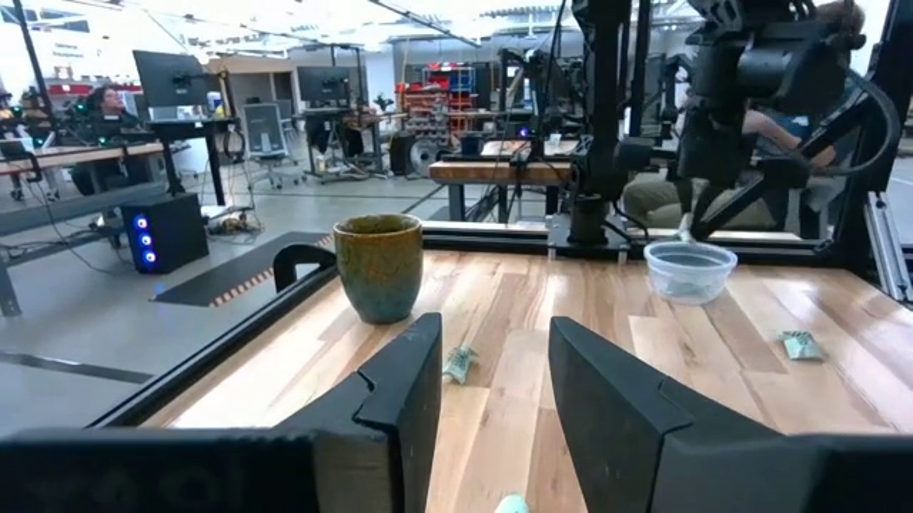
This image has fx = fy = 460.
The lateral correction needed for the brown opaque cup is to the left.
The forward distance from the fingertips along the tool axis to the brown opaque cup is 37.8 centimetres.
